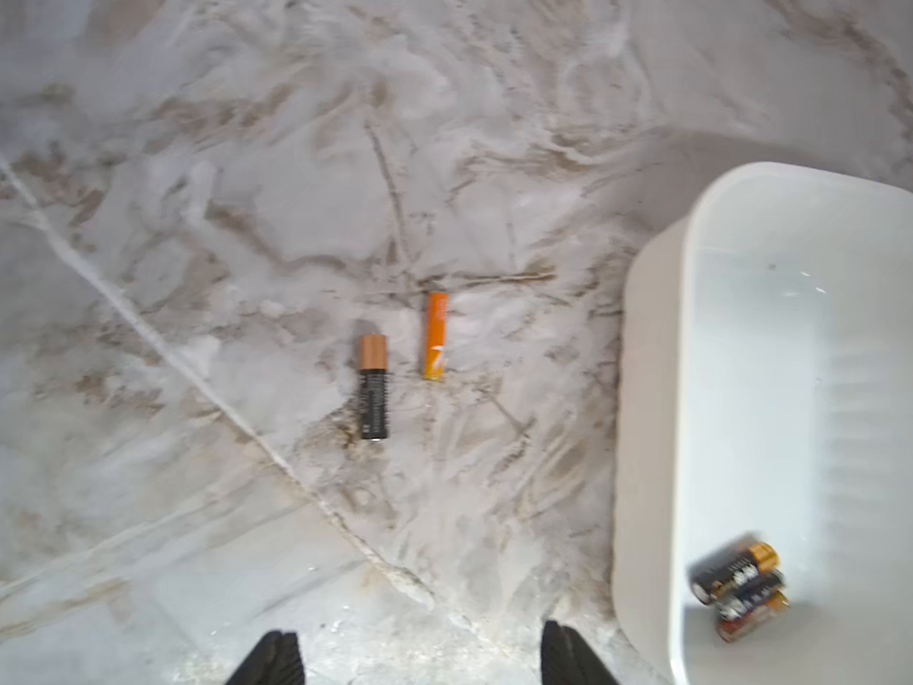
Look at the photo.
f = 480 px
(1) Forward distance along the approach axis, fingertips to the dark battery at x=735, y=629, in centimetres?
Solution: 12.0
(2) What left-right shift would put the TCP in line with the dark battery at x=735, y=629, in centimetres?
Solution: 17.4 right
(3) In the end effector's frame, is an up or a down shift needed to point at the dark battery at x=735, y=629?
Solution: down
